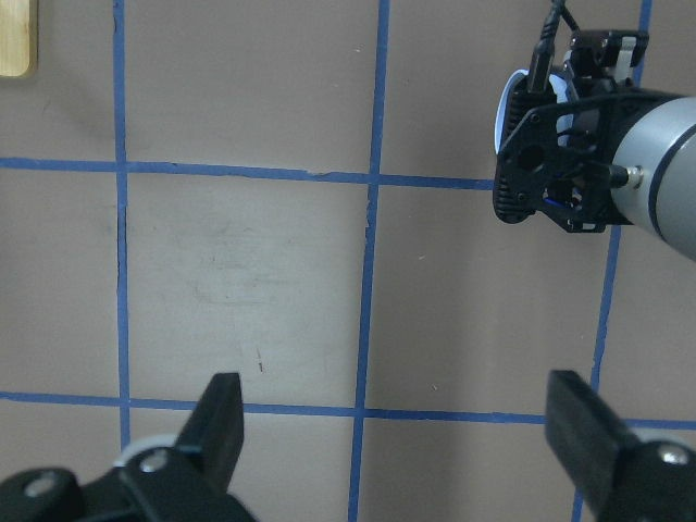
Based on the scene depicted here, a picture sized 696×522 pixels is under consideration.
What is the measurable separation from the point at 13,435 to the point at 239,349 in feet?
0.829

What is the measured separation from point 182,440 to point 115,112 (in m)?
0.442

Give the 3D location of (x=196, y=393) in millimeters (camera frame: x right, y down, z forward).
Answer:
(-163, 136, 515)

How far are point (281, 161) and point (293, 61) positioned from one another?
9.1 centimetres

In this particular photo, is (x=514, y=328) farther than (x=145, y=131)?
Yes

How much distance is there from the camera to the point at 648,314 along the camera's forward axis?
1.669ft

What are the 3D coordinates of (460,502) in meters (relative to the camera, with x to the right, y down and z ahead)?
(0.110, 0.259, 0.539)

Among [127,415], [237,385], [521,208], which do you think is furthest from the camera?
[127,415]

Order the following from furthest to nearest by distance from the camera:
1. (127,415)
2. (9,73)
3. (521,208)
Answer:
(127,415) > (9,73) > (521,208)

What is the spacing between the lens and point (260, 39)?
1.515 feet

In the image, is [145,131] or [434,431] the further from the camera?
[434,431]

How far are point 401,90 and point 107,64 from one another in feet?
0.889

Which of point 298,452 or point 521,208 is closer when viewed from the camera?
point 521,208

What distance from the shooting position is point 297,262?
1.625 ft

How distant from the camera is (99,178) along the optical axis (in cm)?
48.0

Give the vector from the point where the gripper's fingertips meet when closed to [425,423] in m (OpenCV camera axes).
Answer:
(0.059, 0.131, 0.365)

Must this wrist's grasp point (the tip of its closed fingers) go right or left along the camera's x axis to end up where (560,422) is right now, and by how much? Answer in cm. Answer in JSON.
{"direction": "right", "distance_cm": 4.2}

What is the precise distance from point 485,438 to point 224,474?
1.492 ft

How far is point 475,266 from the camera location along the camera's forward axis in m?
0.498

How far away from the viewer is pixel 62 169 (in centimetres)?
47.8

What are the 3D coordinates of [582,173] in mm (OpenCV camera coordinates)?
(131, -50, 296)

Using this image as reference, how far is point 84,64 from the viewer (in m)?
0.463

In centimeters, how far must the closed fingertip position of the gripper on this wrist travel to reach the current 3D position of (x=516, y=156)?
18.7

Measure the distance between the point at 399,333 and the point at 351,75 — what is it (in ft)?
0.823

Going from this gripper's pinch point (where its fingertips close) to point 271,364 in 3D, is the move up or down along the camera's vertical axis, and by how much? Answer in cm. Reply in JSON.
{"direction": "down", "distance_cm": 6.8}

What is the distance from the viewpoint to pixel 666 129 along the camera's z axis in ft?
0.796

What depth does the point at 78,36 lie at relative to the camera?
459mm
